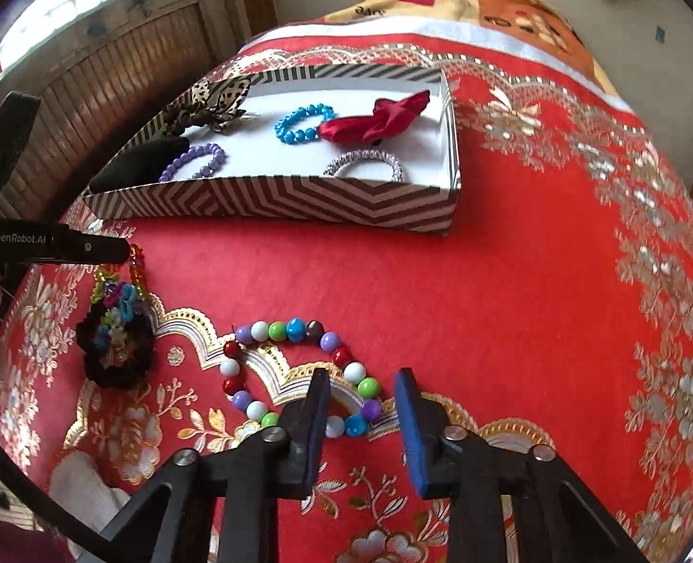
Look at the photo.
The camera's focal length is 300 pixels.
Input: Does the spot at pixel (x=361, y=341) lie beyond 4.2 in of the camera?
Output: Yes.
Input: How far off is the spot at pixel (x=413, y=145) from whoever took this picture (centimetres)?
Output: 21.5 cm.
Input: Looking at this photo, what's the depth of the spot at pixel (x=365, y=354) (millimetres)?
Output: 133 mm.
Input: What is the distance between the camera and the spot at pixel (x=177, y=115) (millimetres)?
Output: 257 mm.
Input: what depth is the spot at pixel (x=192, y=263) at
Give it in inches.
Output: 6.8 in.
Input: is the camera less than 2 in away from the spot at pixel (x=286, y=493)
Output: No.
